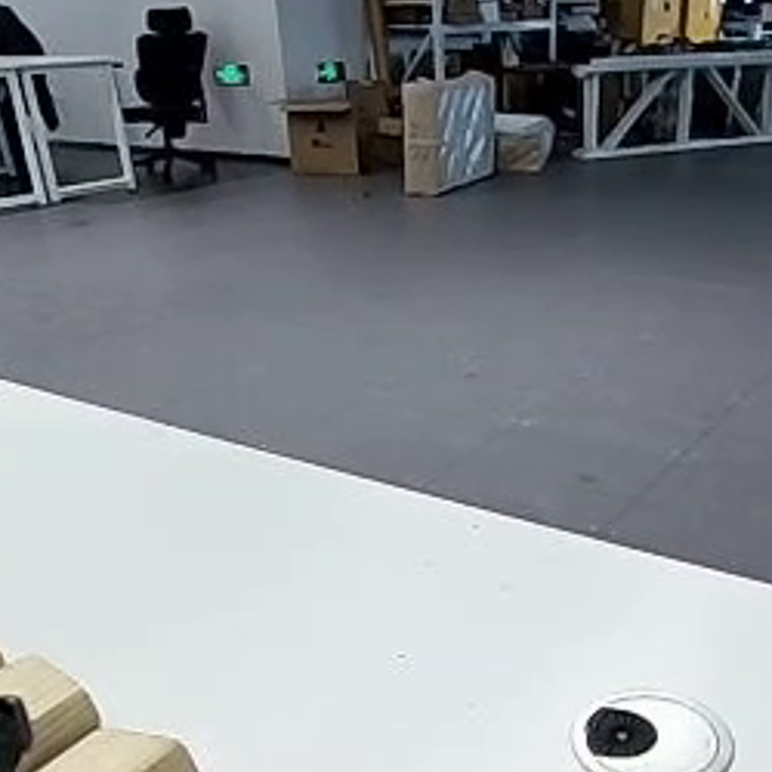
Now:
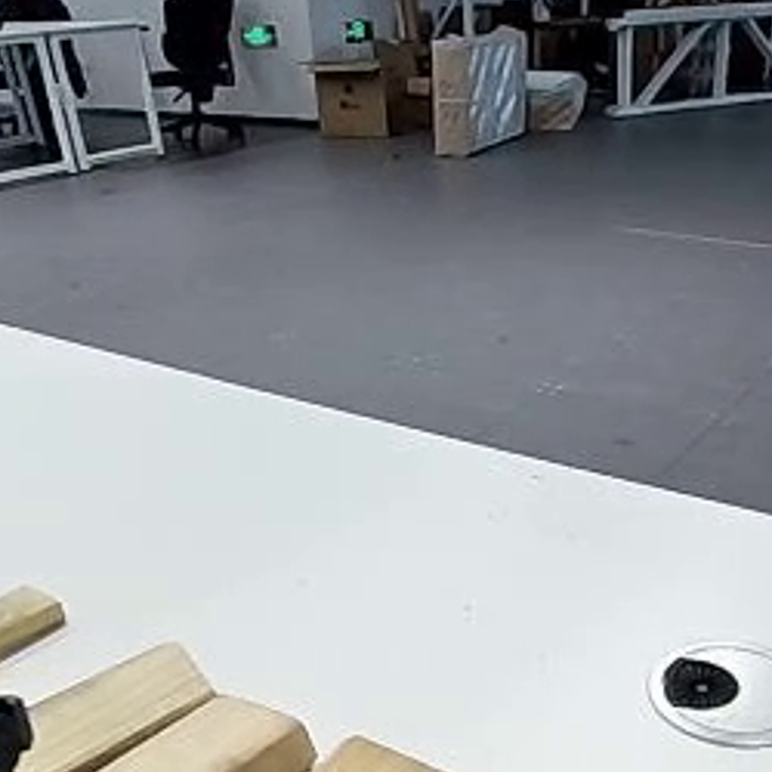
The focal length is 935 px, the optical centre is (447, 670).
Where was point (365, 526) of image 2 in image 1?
[309, 574]
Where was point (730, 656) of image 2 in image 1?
[651, 705]
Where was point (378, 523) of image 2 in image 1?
[321, 571]
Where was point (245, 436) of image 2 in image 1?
[196, 483]
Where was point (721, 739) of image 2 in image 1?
out of view
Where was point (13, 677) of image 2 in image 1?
out of view
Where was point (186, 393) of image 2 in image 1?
[140, 438]
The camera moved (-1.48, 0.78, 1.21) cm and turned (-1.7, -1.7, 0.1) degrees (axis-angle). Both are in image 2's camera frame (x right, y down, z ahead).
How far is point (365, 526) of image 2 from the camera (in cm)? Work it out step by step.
Same point in image 1: (309, 574)
Lens distortion: small
Corrected for the turn = (309, 574) rotated by (1.7, 1.7, -0.1) degrees = (337, 547)
Parallax in x = 337 − 365 = -28 px
Pixels from centre = 337 − 447 = -110 px
Depth = (focal length × move right − pixels from centre × move ahead) / parallax = (935 × (-1.48) − (-110) × 1.21) / (-28) = (-1383.8 − (-133.1)) / (-28) = -1250.7 / (-28) = 44.7 cm
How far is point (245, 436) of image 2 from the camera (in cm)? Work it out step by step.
Same point in image 1: (196, 483)
Lens distortion: small
Corrected for the turn = (196, 483) rotated by (1.7, 1.7, -0.1) degrees = (224, 456)
Parallax in x = 224 − 245 = -21 px
Pixels from centre = 224 − 447 = -223 px
Depth = (focal length × move right − pixels from centre × move ahead) / parallax = (935 × (-1.48) − (-223) × 1.21) / (-21) = (-1383.8 − (-269.83)) / (-21) = -1113.97 / (-21) = 53.0 cm
